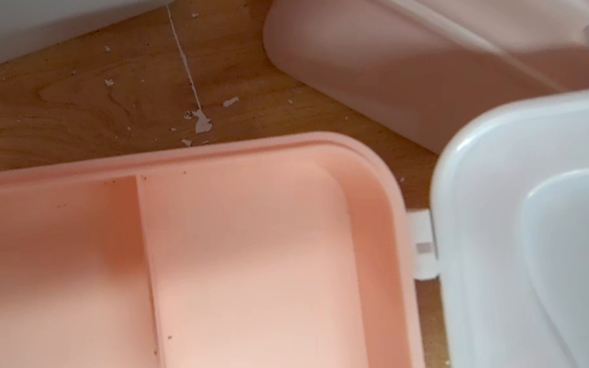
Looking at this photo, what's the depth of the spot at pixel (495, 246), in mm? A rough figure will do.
roughly 154 millimetres
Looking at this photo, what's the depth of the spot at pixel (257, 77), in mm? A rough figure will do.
roughly 263 millimetres
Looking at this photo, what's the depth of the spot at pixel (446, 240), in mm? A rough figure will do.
roughly 148 millimetres
